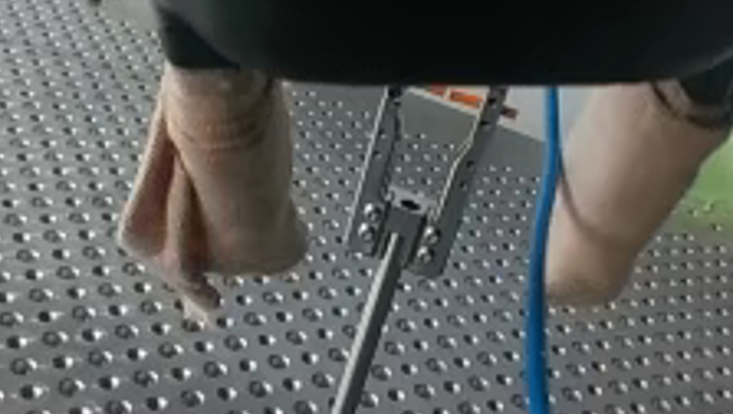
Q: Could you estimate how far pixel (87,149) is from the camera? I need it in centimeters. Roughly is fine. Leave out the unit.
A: 53
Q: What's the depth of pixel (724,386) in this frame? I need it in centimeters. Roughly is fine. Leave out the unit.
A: 48
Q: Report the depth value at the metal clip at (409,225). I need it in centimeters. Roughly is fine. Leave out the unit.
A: 30
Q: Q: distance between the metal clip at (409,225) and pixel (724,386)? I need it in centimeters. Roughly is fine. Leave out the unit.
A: 26
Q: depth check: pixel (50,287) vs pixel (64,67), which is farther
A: pixel (64,67)
